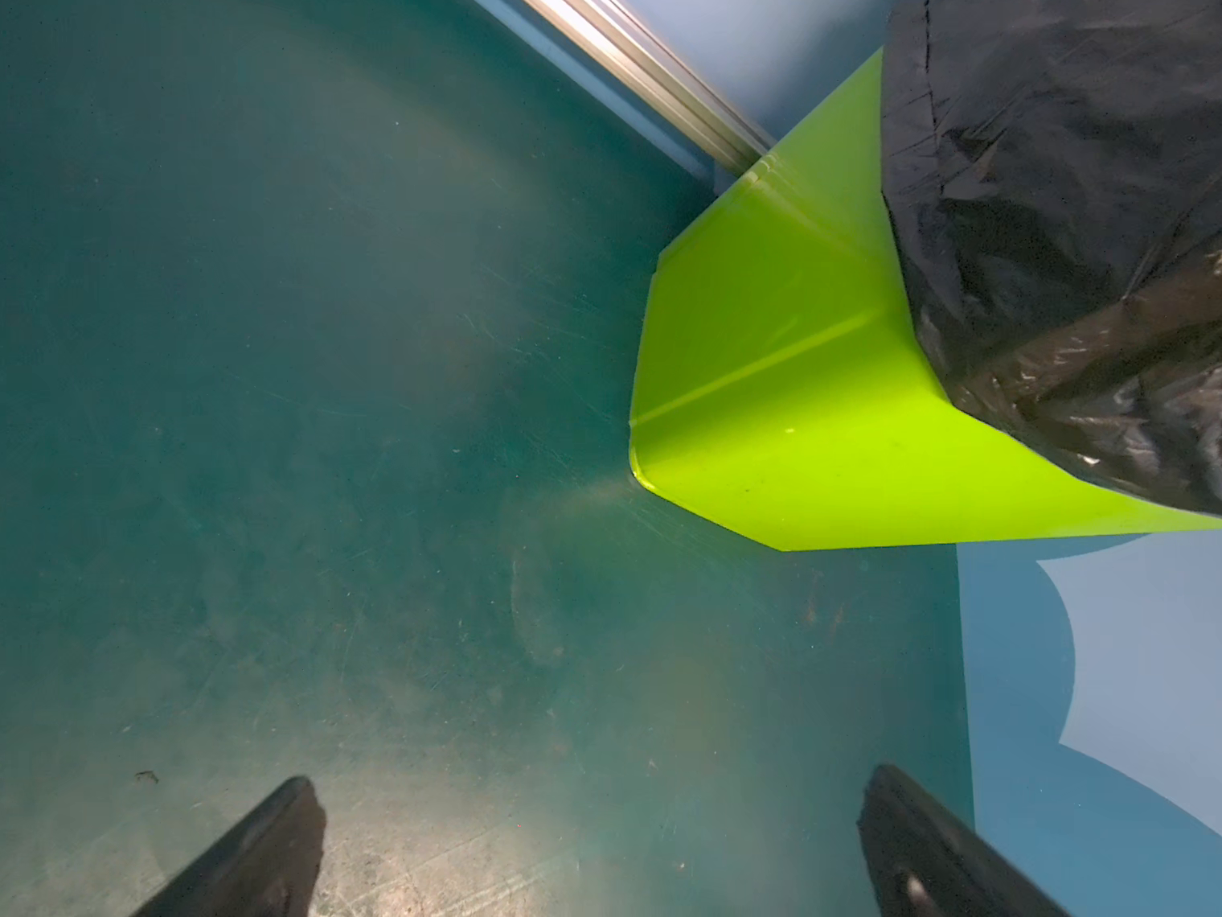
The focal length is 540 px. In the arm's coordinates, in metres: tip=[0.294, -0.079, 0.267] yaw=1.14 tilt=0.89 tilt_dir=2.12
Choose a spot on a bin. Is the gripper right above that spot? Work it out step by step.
Bin: pixel (788, 372)
Going straight down, the gripper lands at: (321, 672)
Error right in the image ≈ 0.203 m
Error up in the image ≈ 0.152 m
Image right, in the arm's axes = (cos(yaw), sin(yaw)) = (cos(1.14), sin(1.14)) = (0.418, 0.909)
Image up, in the arm's axes = (-sin(yaw), cos(yaw)) = (-0.909, 0.418)
Move = error right × image right + error up × image up = 0.203 × (0.418, 0.909) + 0.152 × (-0.909, 0.418) = (-0.053, 0.248) m
New position = tip + move = (0.294, -0.079) + (-0.053, 0.248) = (0.241, 0.169) m
Distance to move = √((-0.053)² + 0.248²) = 0.254 m
Lined up (within 0.02 m)? 0.254 ≥ 0.02, so no
